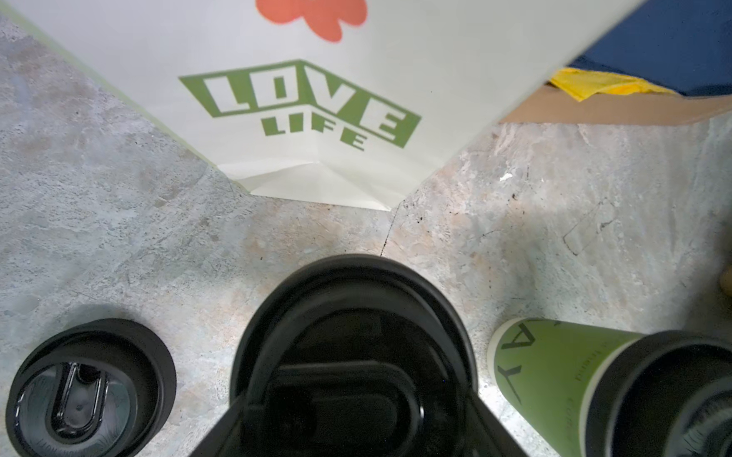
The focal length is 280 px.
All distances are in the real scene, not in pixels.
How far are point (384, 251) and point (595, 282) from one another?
17.9 centimetres

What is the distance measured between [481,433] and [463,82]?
0.264 ft

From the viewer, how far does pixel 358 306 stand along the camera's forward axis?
84 mm

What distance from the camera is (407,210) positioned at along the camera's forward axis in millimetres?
224

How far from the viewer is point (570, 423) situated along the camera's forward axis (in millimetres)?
132

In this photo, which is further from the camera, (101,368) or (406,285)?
(101,368)

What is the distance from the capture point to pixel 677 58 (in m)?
0.222

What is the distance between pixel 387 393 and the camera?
0.265ft

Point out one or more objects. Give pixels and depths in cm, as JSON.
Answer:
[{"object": "loose black lid", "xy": [89, 393], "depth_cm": 16.1}]

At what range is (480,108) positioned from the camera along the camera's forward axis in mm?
69

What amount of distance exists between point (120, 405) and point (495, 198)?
294 millimetres

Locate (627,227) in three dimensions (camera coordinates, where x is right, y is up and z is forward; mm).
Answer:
(221, 0, 248)

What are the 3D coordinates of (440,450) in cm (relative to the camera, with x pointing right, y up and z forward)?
(2.2, -6.2, 8.3)

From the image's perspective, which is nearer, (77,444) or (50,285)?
(77,444)

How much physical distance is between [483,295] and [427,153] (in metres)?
0.162

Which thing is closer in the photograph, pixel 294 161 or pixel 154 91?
pixel 154 91

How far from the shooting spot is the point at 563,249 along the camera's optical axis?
0.784 ft

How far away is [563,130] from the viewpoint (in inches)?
9.74
